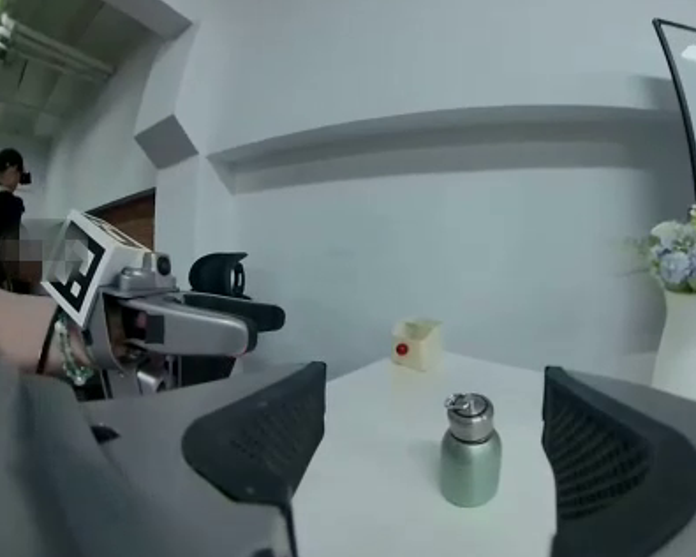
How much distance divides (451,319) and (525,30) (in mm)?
1043

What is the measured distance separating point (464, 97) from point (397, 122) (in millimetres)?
238

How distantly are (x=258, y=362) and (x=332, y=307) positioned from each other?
20.73 inches

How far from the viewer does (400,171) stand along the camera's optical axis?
89.8cm

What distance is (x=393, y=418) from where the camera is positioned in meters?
0.490

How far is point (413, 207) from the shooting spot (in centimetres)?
89.4

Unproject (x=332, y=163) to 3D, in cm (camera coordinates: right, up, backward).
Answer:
(-7.9, 45.1, -101.8)

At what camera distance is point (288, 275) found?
1.171 m

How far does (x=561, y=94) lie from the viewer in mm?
488

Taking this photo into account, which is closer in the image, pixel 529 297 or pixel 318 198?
pixel 529 297

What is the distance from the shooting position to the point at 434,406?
504 mm

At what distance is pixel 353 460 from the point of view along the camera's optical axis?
1.301ft

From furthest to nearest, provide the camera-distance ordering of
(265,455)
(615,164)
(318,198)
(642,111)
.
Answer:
1. (318,198)
2. (615,164)
3. (642,111)
4. (265,455)

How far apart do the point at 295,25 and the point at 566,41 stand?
3.554ft

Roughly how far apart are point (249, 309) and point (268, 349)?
1.082 metres

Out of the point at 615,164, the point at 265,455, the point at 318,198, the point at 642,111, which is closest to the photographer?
the point at 265,455

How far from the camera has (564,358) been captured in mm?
717

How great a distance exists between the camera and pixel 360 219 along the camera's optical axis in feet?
3.249

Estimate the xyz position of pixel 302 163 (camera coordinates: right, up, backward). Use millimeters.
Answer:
(-209, 471, -1081)

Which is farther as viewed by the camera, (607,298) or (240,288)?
(240,288)

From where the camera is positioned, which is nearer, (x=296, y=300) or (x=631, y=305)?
(x=631, y=305)

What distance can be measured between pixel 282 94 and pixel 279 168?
1.029 ft

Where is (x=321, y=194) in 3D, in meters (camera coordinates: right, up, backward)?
(-0.114, 0.328, -1.054)
